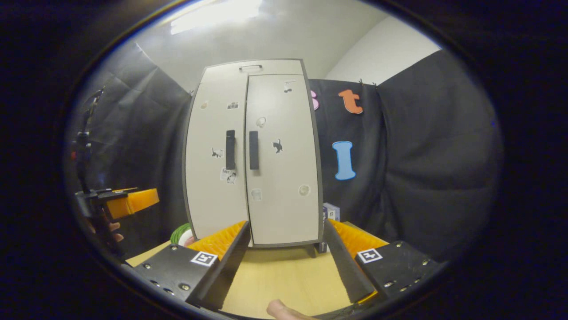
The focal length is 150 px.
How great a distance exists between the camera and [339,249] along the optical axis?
0.297 ft

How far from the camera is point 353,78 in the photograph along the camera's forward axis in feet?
4.29

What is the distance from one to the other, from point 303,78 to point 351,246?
67.4 centimetres

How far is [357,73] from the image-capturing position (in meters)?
1.20

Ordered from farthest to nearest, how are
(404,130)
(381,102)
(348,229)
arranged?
(381,102), (404,130), (348,229)

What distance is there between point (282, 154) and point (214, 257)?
433 millimetres

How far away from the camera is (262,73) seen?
53.1 centimetres

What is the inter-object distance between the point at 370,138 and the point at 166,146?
1681mm

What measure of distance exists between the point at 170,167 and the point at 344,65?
8.049ft

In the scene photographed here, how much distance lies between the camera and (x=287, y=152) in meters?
0.49

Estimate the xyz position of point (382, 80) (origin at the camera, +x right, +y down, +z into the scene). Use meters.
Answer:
(0.936, -0.897, 0.897)

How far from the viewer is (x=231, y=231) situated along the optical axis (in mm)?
121

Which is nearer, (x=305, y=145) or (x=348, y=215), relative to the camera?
(x=305, y=145)

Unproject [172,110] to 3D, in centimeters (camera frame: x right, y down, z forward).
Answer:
(-103.3, -55.9, 92.5)

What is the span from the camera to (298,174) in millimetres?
485

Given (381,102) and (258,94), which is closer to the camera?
(258,94)

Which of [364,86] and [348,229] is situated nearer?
[348,229]

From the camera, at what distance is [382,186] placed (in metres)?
0.98

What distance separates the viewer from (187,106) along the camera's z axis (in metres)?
0.99

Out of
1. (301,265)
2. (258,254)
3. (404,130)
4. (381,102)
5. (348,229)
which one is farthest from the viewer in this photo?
(381,102)

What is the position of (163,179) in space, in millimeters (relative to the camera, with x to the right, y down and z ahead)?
(-971, 145, 824)

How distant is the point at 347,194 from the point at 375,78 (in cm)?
133.0

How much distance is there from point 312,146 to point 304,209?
0.26 m
